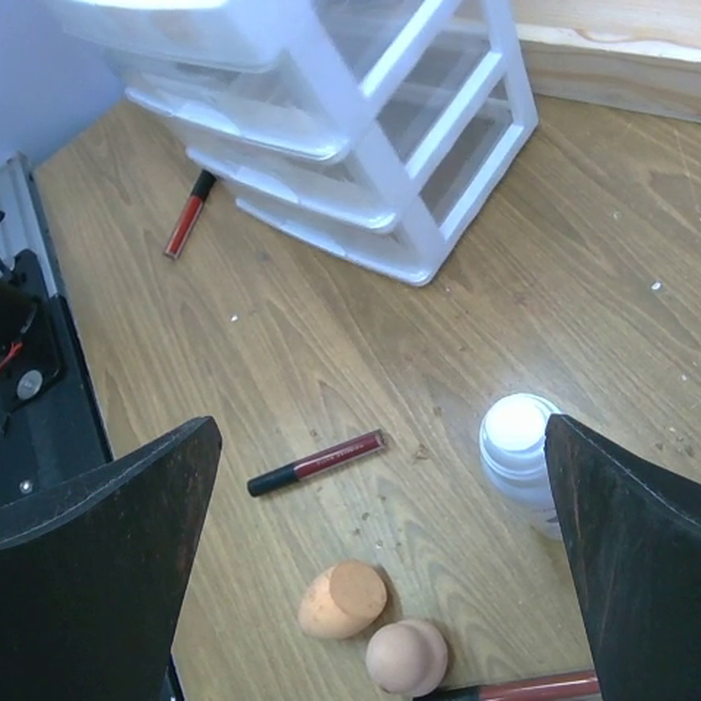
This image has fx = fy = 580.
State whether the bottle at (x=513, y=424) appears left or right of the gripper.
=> right
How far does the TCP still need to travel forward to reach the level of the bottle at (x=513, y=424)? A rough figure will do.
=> approx. 0.03 metres
